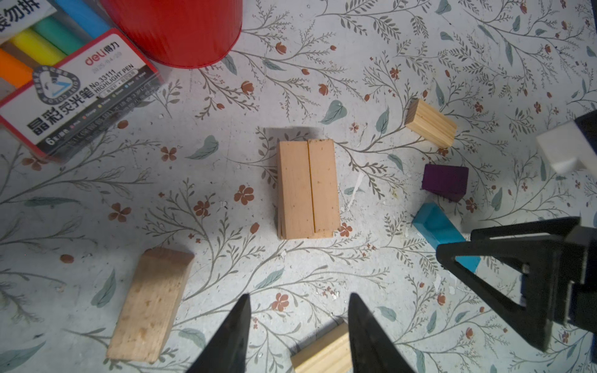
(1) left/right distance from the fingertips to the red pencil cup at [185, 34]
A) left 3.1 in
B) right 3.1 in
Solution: A
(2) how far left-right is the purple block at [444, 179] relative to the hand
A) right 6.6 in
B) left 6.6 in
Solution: A
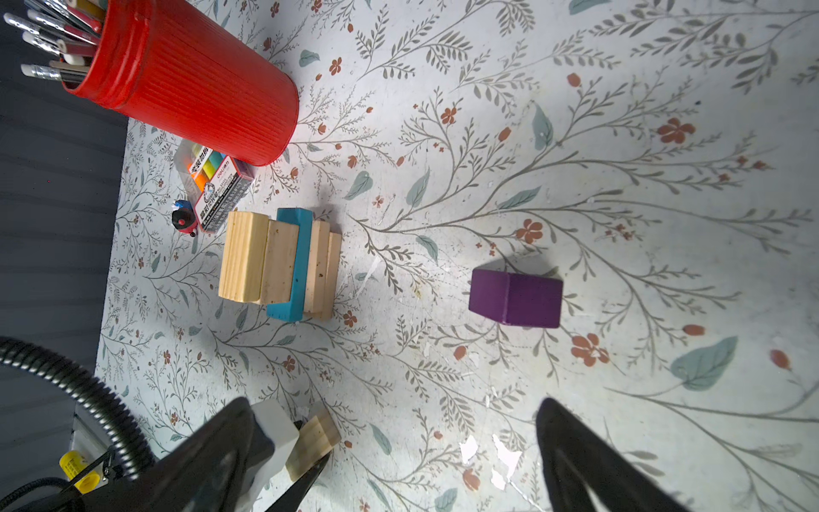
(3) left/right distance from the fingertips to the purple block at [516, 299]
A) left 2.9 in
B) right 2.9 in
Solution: B
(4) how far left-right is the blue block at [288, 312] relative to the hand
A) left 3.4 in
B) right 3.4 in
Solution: A
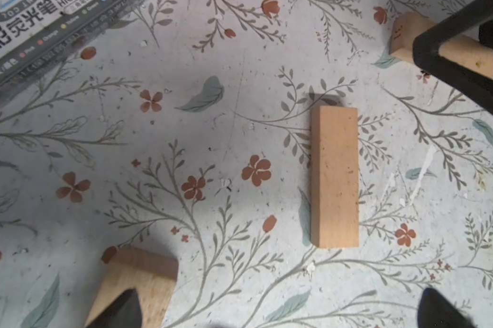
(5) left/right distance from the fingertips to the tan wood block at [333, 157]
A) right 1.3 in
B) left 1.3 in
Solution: A
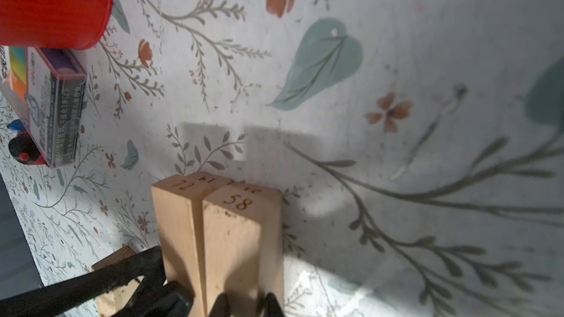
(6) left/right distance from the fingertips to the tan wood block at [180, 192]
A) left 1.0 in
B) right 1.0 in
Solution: A
